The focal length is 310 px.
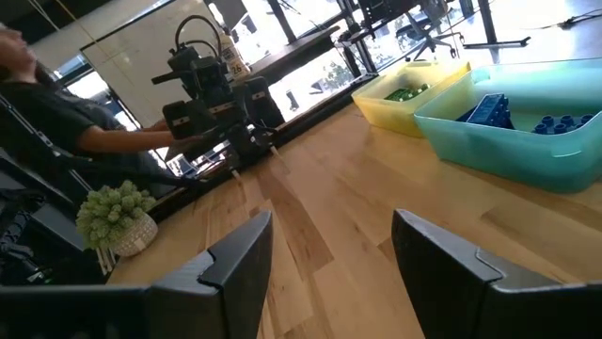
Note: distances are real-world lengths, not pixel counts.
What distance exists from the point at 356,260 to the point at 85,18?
346.8 cm

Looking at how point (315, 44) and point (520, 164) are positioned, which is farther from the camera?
point (315, 44)

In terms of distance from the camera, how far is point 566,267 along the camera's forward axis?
0.22 m

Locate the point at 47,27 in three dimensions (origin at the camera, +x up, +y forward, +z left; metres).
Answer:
(1.275, 2.698, 2.328)

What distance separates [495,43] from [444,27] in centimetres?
57.8

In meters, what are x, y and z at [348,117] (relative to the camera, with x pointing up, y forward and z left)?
(0.123, 0.706, -0.096)

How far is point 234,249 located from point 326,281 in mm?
267

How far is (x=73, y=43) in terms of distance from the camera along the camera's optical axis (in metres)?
2.77

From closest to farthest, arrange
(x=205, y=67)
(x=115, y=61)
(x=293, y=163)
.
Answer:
1. (x=205, y=67)
2. (x=293, y=163)
3. (x=115, y=61)

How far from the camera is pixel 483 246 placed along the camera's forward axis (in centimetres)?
26.5

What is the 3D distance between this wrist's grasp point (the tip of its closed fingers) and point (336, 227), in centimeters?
28.7

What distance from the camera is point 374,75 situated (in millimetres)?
795

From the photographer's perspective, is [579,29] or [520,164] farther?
[579,29]

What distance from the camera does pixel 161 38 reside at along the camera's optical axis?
2.83 metres

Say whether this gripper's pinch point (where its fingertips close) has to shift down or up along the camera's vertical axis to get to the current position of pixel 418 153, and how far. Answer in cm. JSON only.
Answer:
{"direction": "up", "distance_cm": 4.4}

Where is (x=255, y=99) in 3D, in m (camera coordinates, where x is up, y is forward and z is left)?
(0.131, 0.561, 0.095)

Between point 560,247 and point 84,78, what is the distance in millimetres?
3713

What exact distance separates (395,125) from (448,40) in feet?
11.68

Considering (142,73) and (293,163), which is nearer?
(293,163)

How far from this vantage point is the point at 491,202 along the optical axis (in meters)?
0.30

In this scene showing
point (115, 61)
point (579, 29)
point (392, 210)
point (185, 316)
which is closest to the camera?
point (185, 316)

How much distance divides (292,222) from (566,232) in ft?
1.02

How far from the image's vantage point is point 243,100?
0.57 meters

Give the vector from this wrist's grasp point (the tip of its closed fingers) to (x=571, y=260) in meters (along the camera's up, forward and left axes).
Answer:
(-0.048, 0.112, -0.184)

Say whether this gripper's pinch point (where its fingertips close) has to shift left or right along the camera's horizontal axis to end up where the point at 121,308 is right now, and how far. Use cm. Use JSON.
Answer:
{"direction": "left", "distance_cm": 3.3}

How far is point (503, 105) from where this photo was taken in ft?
1.09

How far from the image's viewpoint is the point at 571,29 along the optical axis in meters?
2.49
